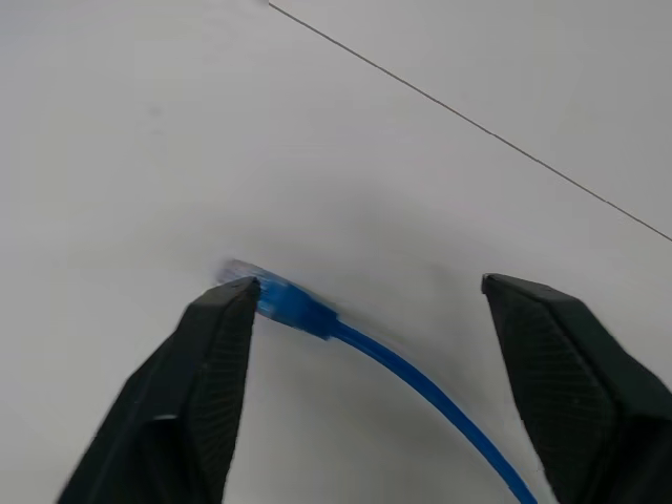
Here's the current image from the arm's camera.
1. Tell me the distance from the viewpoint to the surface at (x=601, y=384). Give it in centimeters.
6.0 cm.
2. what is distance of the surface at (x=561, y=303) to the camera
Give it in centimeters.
7.5 cm.
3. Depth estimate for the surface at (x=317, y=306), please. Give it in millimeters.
130 mm.
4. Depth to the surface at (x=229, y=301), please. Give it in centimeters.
7.9 cm.
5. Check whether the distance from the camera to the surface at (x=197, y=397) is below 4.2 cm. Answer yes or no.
No.
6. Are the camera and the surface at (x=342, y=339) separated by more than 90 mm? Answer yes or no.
Yes.
